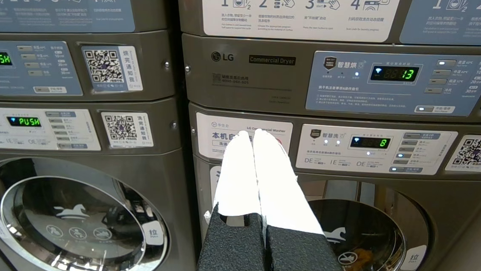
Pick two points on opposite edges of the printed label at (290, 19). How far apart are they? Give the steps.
Physical size ≈ 28.6 cm
Edges: (203, 19), (393, 19)
Size in the image = 393 - 203 = 190 px
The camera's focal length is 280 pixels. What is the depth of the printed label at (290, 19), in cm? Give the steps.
Distance from the camera = focal length × physical size / size in the image = 280 × 28.6 / 190 = 42.1 cm
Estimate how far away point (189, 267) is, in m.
0.944
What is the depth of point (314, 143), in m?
0.543
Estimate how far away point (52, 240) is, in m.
0.873
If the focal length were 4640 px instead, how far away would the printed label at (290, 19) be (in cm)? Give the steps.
Distance from the camera = focal length × physical size / size in the image = 4640 × 28.6 / 190 = 698.4 cm
